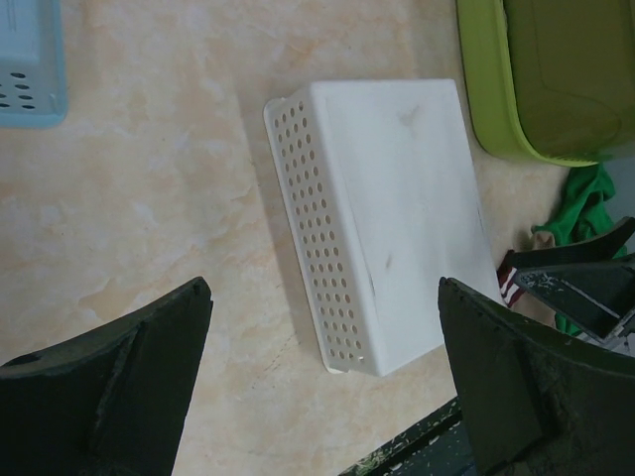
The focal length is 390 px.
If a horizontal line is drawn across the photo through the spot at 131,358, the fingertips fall above it.
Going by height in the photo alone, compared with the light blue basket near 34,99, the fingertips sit lower.
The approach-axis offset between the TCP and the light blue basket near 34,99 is 16.6 cm.
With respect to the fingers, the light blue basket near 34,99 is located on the left.
